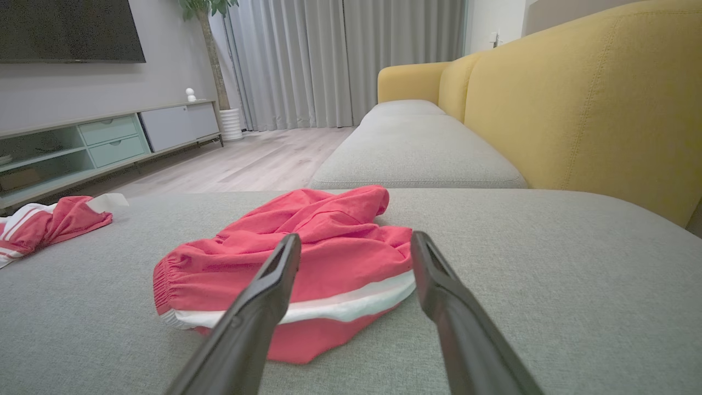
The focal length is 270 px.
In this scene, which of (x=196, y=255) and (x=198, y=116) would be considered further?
(x=198, y=116)

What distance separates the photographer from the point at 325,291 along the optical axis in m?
0.22

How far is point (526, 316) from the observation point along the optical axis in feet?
0.72

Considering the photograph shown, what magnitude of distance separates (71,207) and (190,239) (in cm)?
25.6

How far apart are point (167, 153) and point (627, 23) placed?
3414 millimetres

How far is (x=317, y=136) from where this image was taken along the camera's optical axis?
321.9cm

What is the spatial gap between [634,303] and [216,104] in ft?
11.34

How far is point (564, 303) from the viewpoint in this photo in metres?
0.23

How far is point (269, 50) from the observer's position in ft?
11.57

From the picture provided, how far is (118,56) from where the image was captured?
6.916 ft

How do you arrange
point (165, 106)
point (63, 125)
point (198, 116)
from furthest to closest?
point (198, 116), point (165, 106), point (63, 125)

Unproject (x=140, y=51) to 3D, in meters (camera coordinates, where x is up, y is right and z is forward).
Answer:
(1.476, -1.860, 2.290)

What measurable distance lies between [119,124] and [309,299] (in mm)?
2466

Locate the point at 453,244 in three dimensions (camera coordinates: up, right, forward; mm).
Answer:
(-29, 117, 308)

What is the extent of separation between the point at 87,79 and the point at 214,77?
4.341 ft

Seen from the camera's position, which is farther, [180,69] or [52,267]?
[180,69]

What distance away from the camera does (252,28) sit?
343.4 cm

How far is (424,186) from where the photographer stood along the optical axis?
0.66m

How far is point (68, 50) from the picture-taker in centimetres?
174.7

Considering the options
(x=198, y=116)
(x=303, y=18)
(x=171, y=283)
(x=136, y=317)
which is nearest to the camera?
(x=171, y=283)

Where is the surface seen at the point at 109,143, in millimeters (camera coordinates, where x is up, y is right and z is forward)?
(535, -1702, 1845)

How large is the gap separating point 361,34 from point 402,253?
149.28 inches

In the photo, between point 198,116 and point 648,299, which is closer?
point 648,299
